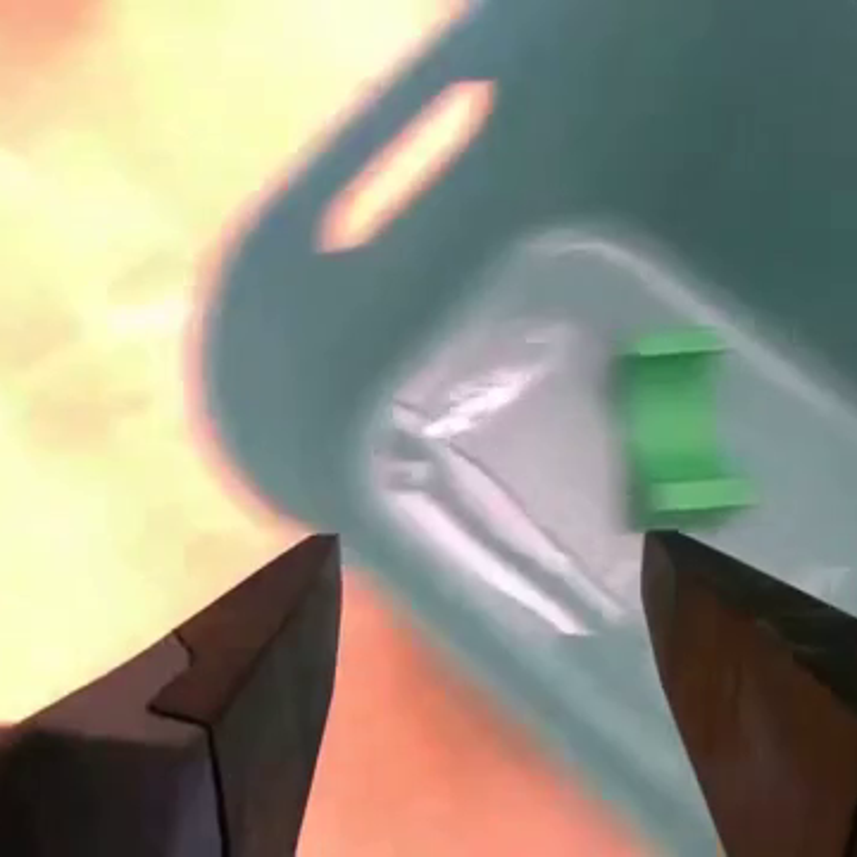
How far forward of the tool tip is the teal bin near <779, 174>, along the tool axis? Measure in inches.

6.6 inches

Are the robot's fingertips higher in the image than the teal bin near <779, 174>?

No

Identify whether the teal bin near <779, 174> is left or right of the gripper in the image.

Right

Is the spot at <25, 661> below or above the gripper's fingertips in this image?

Below

